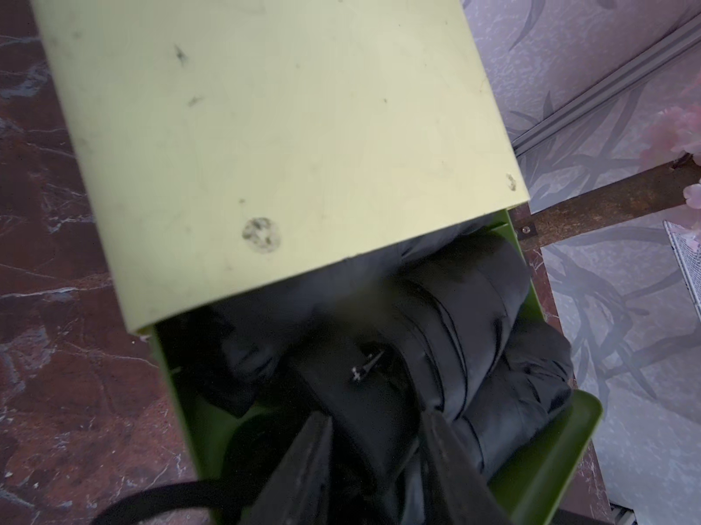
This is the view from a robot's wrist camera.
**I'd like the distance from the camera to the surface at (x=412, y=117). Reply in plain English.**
Along the camera's viewing axis, the surface at (x=412, y=117) is 12.2 cm out.

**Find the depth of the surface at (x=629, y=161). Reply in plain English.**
From the lens, the surface at (x=629, y=161) is about 51.2 cm away.

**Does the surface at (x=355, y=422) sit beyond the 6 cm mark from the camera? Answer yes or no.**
Yes.

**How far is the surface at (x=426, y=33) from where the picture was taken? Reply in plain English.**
Relative to the camera, the surface at (x=426, y=33) sits at a depth of 14.2 cm.

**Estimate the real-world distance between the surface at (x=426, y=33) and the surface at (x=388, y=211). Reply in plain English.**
A straight line from the surface at (x=426, y=33) to the surface at (x=388, y=211) would be 10.0 cm long.

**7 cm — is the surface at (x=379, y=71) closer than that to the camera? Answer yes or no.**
No.

